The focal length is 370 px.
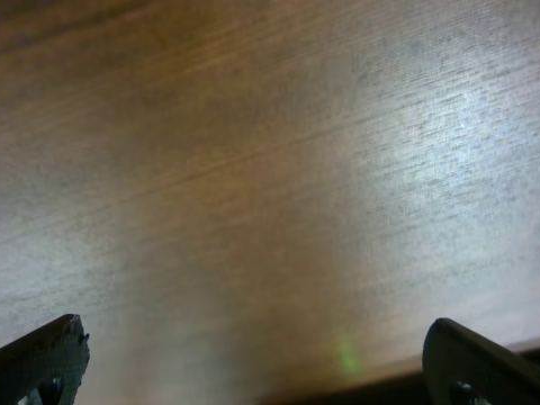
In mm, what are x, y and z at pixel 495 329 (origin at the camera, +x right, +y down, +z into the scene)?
(161, 90, 266)

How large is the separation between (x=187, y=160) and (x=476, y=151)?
0.136m

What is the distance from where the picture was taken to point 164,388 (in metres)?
0.275

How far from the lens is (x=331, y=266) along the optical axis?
0.698 feet

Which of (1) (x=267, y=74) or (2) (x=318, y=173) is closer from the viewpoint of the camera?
(1) (x=267, y=74)

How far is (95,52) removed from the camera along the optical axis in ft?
0.441

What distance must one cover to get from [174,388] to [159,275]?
0.409 ft

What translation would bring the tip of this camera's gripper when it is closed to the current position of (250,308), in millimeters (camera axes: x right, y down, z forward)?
(-9, 32, 134)

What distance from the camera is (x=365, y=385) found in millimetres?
297

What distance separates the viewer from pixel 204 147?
16.2cm

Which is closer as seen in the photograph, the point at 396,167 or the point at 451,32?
the point at 451,32

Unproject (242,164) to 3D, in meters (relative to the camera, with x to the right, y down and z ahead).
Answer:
(-0.013, -0.017, 0.169)

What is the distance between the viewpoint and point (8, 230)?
0.582 feet

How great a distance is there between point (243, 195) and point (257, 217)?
0.62 inches

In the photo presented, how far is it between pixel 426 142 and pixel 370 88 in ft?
0.132

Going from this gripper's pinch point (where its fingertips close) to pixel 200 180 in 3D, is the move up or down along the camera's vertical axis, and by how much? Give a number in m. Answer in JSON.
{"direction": "up", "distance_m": 0.045}

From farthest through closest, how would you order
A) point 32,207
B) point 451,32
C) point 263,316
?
point 263,316
point 32,207
point 451,32

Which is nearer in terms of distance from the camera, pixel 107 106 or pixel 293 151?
pixel 107 106

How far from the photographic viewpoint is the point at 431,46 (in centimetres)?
14.6

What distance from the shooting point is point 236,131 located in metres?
0.159

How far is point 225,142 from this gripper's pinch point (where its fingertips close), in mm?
92

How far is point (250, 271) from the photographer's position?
20.9 cm

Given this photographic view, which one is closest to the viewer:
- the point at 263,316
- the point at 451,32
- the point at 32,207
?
the point at 451,32

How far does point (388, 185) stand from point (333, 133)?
42mm

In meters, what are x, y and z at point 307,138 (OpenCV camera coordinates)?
(0.017, -0.028, 0.164)

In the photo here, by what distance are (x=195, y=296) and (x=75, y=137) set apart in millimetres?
113

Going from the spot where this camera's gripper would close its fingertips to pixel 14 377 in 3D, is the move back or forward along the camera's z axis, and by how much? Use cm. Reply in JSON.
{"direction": "back", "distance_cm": 2.9}
